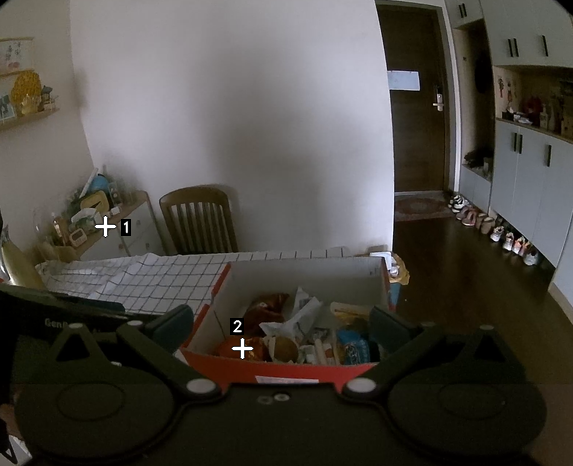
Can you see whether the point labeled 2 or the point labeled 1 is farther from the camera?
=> point labeled 1
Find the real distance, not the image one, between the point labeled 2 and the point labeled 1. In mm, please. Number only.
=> 1082
